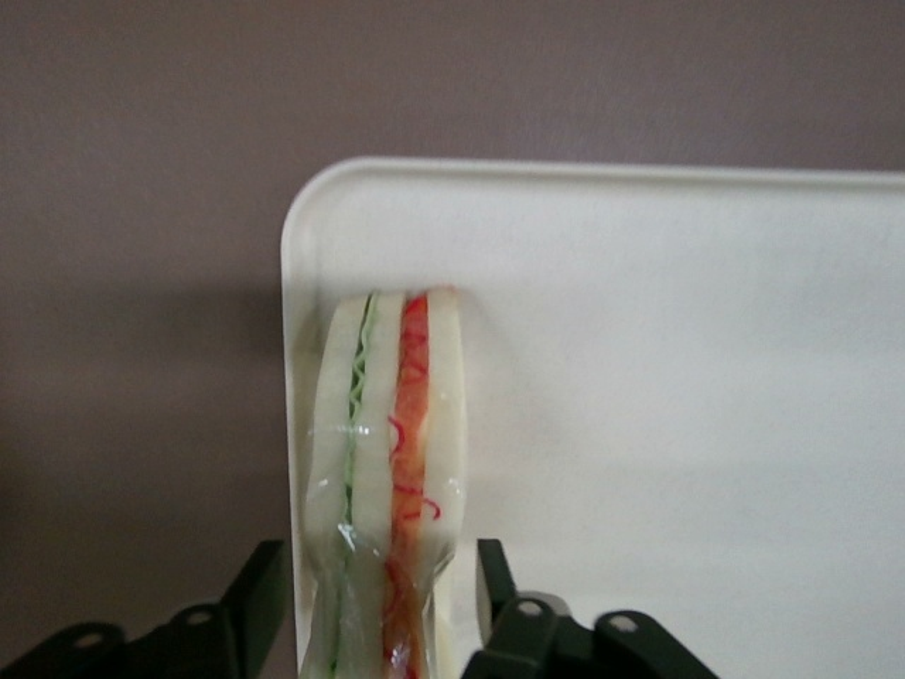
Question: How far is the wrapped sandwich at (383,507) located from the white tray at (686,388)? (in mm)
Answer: 136 mm.

